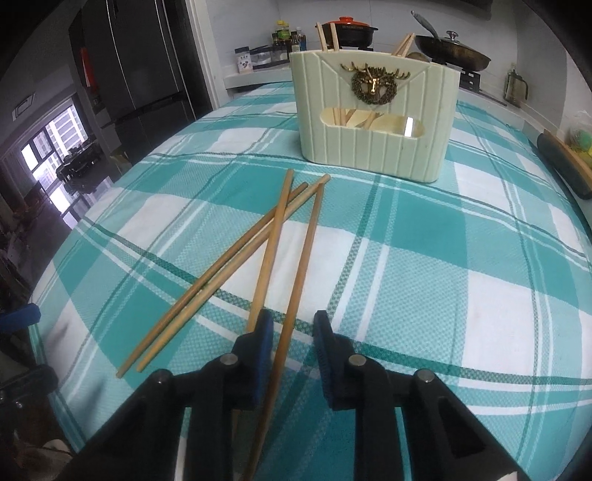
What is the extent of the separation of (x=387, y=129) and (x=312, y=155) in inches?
3.40

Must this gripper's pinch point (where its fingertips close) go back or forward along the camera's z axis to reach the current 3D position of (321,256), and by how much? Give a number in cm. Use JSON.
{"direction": "forward", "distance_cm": 2.7}

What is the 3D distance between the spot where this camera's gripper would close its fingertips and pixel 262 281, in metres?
0.031

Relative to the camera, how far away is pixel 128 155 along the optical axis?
1.150 meters

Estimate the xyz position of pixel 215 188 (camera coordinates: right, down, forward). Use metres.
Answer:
(-0.083, -0.073, 0.228)

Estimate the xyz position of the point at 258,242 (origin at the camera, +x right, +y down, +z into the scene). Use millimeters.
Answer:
(-25, -10, 169)

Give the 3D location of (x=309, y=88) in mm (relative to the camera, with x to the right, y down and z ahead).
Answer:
(16, -151, 165)

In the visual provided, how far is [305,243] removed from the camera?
0.163 m

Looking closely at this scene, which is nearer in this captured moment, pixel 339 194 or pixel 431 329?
pixel 431 329

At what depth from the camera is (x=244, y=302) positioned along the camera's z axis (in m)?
0.142

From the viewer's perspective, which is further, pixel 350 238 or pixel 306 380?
pixel 350 238

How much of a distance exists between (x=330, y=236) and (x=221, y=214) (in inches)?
4.02

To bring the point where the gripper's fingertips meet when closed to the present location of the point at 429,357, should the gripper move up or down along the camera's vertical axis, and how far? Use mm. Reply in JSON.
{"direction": "down", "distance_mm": 22}

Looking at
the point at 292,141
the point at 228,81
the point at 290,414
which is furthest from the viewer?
the point at 228,81

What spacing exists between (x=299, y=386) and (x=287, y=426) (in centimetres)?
2.3

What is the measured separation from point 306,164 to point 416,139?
0.120 metres

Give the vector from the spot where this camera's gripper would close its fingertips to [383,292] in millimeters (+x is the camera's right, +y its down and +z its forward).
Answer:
(57, -13, 5)

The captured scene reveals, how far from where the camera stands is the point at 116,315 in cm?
14.4

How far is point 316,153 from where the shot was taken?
0.728 feet

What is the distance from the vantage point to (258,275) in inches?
6.05

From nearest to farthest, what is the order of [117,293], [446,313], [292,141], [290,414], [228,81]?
[290,414], [446,313], [117,293], [292,141], [228,81]

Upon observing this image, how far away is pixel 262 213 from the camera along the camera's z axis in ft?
0.631

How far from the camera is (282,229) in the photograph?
176 millimetres

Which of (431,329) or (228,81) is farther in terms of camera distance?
(228,81)

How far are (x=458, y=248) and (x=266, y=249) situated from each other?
0.151 metres

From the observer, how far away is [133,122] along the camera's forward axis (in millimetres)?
884

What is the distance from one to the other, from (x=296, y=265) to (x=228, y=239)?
63 mm
